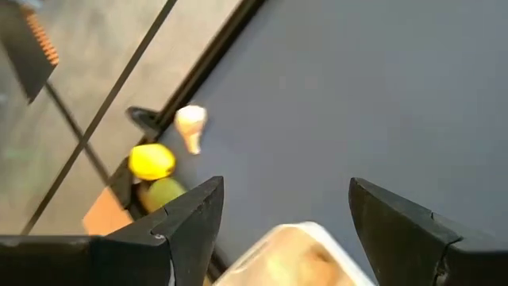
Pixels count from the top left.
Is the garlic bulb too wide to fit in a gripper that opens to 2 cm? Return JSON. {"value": true}
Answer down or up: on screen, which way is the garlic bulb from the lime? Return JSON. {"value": "up"}
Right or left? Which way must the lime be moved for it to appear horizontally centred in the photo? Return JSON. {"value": "right"}
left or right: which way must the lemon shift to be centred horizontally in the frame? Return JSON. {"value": "right"}
